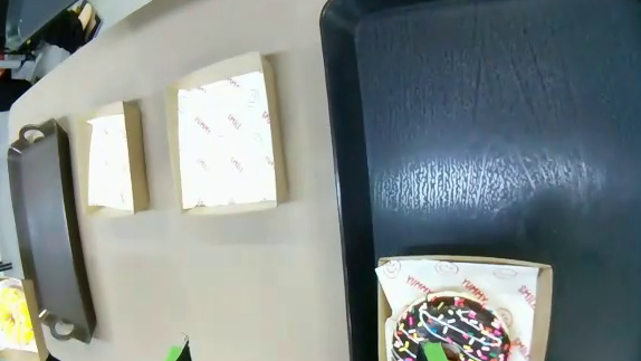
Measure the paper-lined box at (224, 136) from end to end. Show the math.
Actual size ≈ 15.4 cm
Edges: (216, 63), (233, 211)
Apparent size = √((233 - 216)² + (211 - 63)²) = 149 px
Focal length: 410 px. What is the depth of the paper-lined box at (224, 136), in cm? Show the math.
Depth = focal length · actual size / apparent size = 410 · 15.4 / 149 = 42.4 cm
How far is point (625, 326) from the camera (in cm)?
23.8
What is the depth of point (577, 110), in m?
0.233
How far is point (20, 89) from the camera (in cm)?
209.7
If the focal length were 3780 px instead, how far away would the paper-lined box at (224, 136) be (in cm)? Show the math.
Depth = focal length · actual size / apparent size = 3780 · 15.4 / 149 = 390.7 cm
